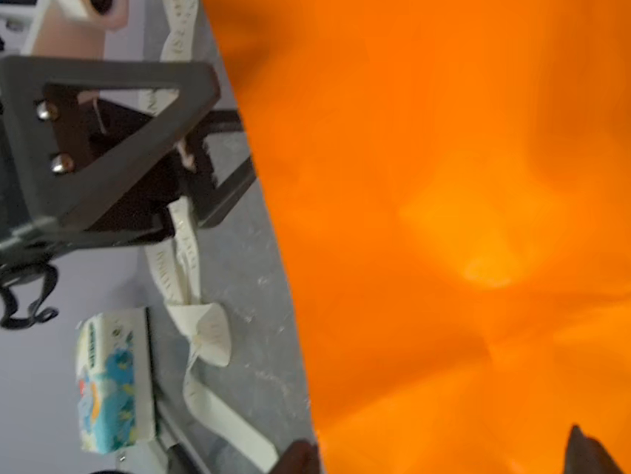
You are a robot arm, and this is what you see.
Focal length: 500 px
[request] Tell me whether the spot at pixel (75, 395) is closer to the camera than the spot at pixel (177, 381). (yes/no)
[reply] No
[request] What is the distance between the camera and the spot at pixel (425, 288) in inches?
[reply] 7.7 inches, roughly.
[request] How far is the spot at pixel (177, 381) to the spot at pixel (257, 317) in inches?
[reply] About 8.4 inches, straight-line.
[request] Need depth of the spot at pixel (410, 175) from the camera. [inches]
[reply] That's 7.5 inches.
